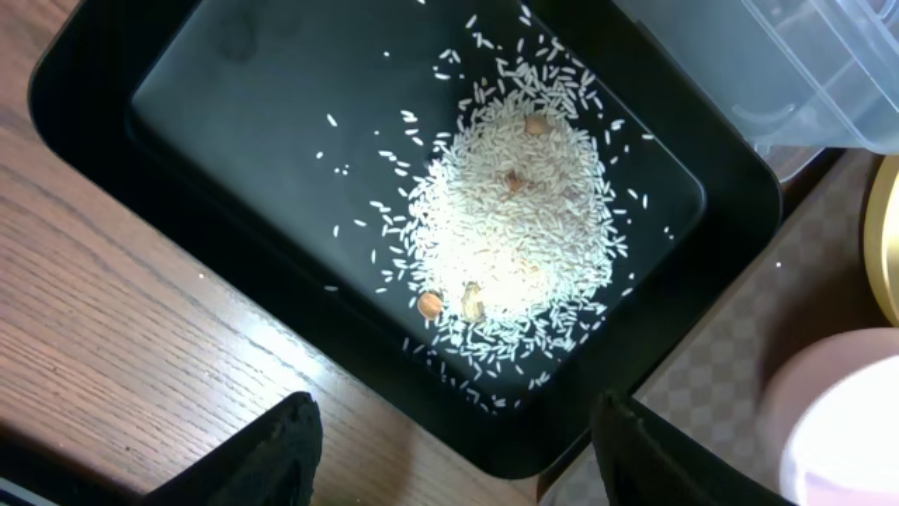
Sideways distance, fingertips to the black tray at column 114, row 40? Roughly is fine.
Roughly 0.14 metres to the left.
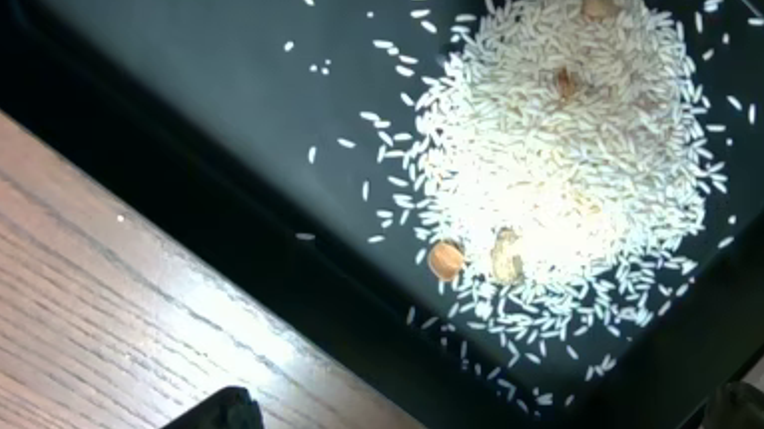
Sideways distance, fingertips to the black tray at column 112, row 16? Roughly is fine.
Roughly 0.12 metres to the left.
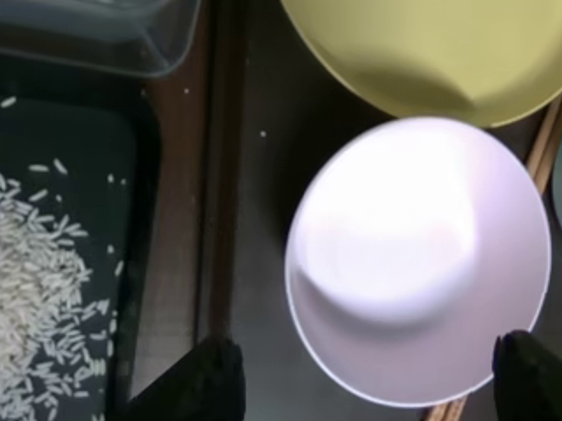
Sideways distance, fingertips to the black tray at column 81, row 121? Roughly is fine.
Roughly 0.12 metres to the left.
